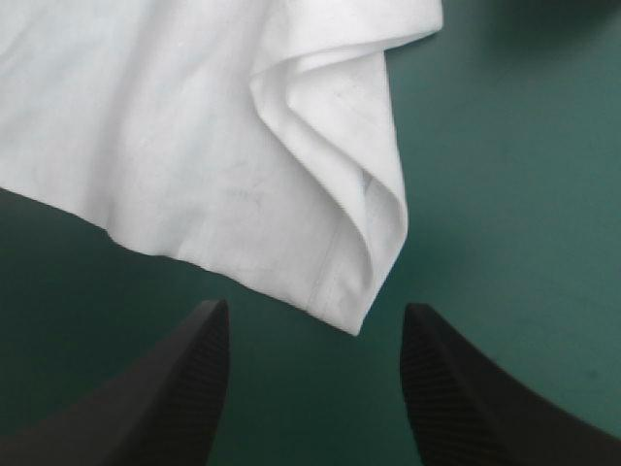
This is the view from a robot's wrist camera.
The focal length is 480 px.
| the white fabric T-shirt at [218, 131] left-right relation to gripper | left |
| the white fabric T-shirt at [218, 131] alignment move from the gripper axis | left 3.5 cm, then up 3.8 cm |
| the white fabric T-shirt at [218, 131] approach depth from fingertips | 7.0 cm |
